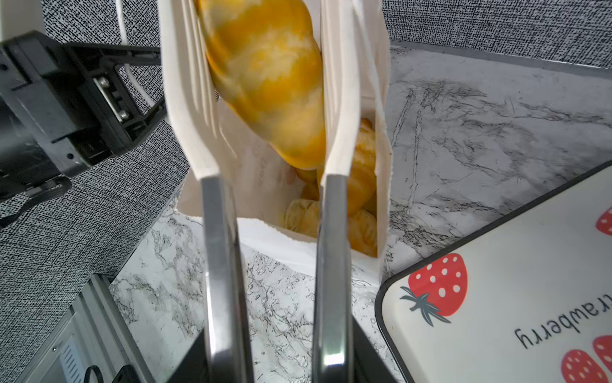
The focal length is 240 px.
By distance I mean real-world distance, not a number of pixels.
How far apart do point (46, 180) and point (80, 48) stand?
8.1 cm

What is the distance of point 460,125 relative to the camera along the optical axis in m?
0.387

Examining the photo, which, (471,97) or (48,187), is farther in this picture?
(471,97)

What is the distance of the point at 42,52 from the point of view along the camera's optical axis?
0.102 metres

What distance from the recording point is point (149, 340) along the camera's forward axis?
0.406 metres

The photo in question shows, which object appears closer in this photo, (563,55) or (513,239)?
(513,239)

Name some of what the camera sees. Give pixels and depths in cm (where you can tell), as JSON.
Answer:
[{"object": "striped fake bread", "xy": [267, 66]}, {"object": "cream strawberry-print tray", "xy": [526, 269], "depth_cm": 30.0}]

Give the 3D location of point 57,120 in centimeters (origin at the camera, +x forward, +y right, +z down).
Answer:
(10.8, -12.6, -3.4)

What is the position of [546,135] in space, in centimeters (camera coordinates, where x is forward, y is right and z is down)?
(34.9, 32.0, -7.1)

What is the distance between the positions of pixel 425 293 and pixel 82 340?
62.1 cm

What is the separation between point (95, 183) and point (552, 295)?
70.3 centimetres

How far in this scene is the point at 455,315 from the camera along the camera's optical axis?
303 mm

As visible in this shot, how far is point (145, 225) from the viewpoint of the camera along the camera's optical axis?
1.827 ft

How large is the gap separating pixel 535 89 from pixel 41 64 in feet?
1.780

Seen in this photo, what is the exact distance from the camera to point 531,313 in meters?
0.287

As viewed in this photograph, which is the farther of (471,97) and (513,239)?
(471,97)

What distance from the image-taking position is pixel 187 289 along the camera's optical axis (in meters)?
0.420

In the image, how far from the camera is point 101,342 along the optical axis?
433 mm
